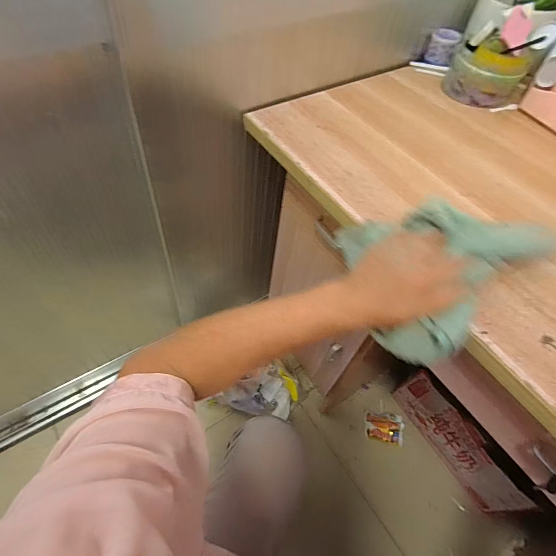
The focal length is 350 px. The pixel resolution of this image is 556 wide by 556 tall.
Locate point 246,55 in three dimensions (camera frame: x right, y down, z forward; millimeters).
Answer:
(-49, -328, 517)

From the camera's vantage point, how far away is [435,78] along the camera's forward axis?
2.282 ft

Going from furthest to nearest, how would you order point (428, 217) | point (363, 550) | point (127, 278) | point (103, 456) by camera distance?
point (363, 550), point (127, 278), point (428, 217), point (103, 456)

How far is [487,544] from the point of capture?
883 millimetres

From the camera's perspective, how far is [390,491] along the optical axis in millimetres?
925

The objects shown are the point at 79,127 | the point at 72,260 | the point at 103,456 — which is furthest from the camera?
the point at 72,260

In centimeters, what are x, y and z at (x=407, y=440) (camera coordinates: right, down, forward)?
(34.6, 43.6, 97.9)

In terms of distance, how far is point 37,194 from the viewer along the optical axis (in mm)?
512

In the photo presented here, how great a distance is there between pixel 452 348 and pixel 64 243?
0.629m

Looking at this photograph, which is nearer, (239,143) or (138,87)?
(138,87)

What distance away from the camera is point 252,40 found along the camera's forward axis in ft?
1.662

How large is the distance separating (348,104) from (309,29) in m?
0.128

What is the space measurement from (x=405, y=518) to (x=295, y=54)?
1040mm

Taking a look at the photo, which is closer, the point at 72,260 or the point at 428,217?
the point at 428,217

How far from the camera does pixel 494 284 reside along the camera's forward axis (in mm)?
408

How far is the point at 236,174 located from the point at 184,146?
0.437 ft

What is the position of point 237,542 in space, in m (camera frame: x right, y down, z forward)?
(-0.051, 0.330, 0.442)

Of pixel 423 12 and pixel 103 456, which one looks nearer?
pixel 103 456

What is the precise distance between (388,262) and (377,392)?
77.8 centimetres

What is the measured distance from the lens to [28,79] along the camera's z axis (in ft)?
1.325

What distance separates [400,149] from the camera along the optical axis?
54.6 centimetres

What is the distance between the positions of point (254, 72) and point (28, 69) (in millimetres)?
303

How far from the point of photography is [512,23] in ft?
1.905
